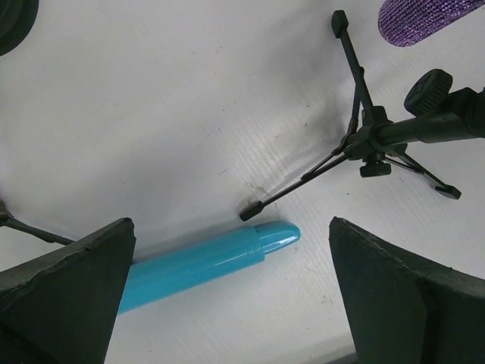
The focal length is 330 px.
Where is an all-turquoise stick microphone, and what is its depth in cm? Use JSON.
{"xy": [207, 262], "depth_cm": 26.9}
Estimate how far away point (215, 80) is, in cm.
28.5
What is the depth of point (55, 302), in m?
0.08
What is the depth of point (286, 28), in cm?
28.6
